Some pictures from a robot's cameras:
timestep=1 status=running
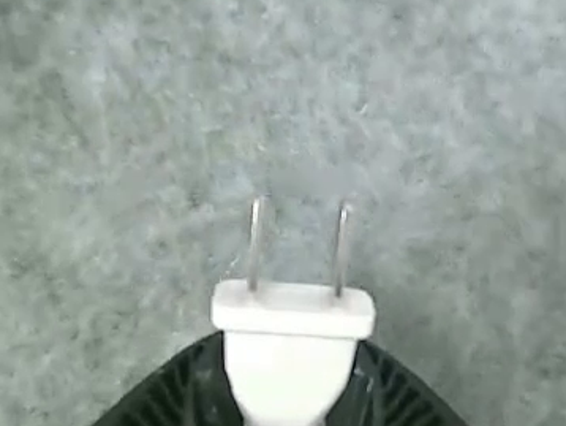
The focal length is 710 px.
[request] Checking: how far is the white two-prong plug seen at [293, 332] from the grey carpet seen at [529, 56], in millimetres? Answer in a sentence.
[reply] The direct distance between the white two-prong plug seen at [293, 332] and the grey carpet seen at [529, 56] works out to 105 mm.
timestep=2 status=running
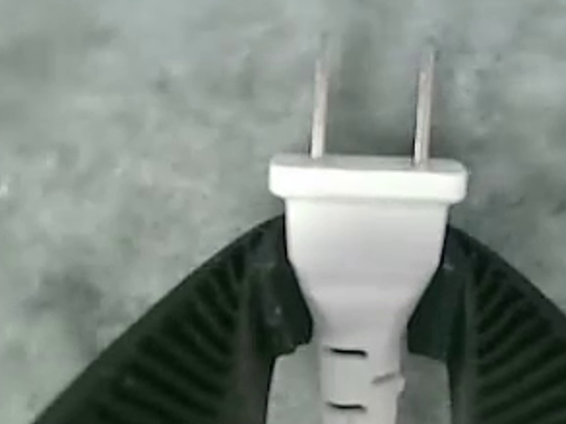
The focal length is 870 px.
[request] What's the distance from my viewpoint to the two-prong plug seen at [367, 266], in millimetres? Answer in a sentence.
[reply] The range from the camera to the two-prong plug seen at [367, 266] is 112 mm.
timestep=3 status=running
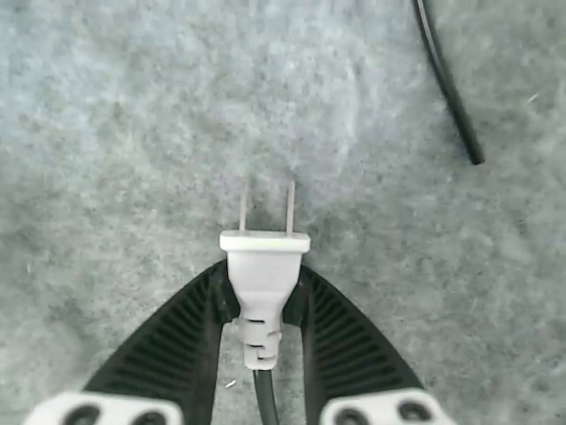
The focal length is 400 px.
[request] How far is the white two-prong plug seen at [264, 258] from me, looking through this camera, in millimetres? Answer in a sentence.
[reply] Along the camera's viewing axis, the white two-prong plug seen at [264, 258] is 108 mm out.
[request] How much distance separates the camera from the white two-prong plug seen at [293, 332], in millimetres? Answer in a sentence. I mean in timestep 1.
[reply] Along the camera's viewing axis, the white two-prong plug seen at [293, 332] is 111 mm out.
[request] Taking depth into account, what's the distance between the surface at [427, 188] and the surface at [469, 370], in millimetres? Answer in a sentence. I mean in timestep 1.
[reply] Taking depth into account, the surface at [427, 188] and the surface at [469, 370] are 45 mm apart.
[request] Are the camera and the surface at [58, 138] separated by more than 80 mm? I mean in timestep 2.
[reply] Yes.
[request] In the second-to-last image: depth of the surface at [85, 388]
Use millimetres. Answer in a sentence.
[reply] The surface at [85, 388] appears at a camera distance of 97 mm.
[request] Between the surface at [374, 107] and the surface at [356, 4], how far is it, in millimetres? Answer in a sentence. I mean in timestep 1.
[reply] The surface at [374, 107] lies at a distance from the surface at [356, 4] of about 24 mm.
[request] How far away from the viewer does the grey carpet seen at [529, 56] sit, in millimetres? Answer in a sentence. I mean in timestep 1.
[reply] The distance between the lens and the grey carpet seen at [529, 56] is 176 mm.
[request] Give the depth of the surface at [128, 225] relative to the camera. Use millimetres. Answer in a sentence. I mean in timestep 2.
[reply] Judging by eye, the surface at [128, 225] is 124 mm from the camera.
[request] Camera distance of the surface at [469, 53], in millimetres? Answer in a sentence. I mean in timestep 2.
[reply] The range from the camera to the surface at [469, 53] is 113 mm.
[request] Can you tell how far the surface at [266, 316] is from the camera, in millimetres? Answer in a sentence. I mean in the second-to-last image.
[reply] The camera sees the surface at [266, 316] at a depth of 113 mm.
